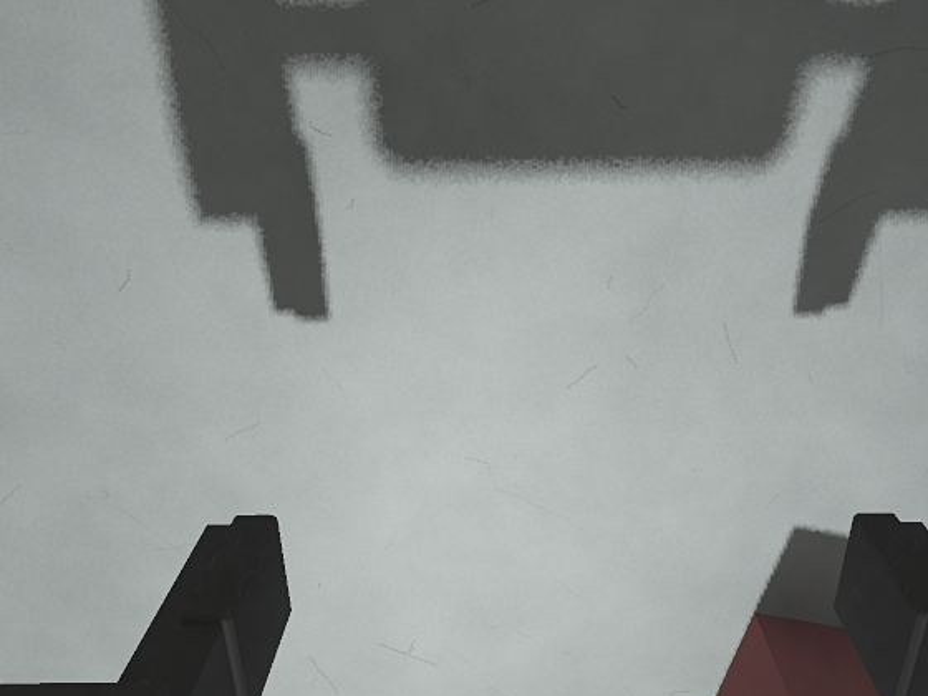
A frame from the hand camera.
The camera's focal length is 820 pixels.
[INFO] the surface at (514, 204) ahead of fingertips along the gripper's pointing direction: 62 mm
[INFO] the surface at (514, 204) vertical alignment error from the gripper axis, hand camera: up by 52 mm
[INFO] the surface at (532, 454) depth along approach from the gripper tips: 62 mm
